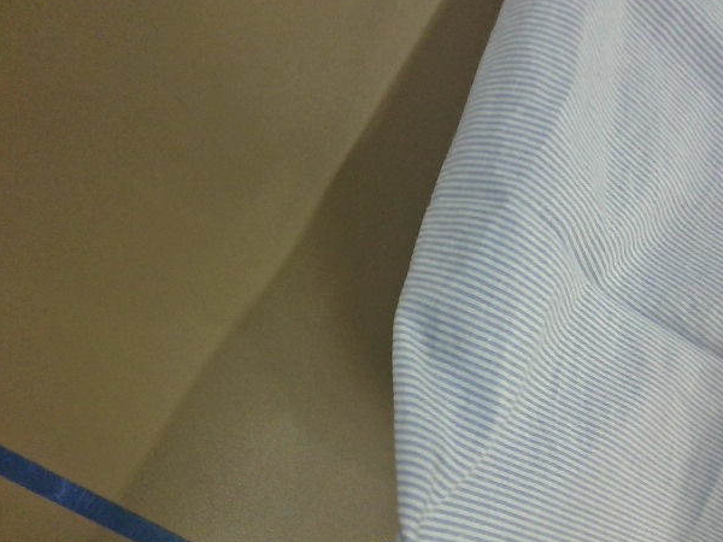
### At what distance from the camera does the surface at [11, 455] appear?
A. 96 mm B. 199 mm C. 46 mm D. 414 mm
B

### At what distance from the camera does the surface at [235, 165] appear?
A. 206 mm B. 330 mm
A

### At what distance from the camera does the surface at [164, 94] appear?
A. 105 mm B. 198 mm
B

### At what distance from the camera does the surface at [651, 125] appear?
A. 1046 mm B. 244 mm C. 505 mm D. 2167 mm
B

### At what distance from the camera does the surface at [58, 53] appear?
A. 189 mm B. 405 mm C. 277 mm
A

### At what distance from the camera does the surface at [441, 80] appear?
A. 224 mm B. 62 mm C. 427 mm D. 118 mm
A

